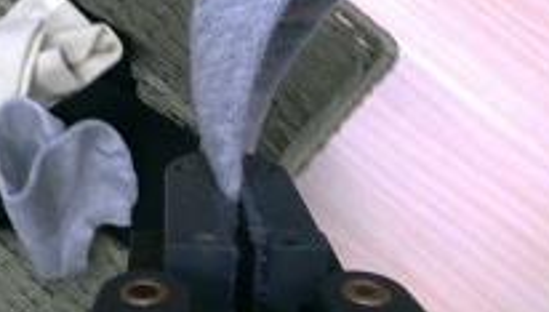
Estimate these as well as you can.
Q1. Give me the range from the camera to point (451, 161). Give it in centimetres. Digits only.
A1. 36.2

Q2. How far does the camera sit from point (233, 198) in centimetres? Digits only.
A2. 10.5

Q3. How far is point (203, 246) from me, looking through this camera in centimetres? Digits only.
A3. 8.2

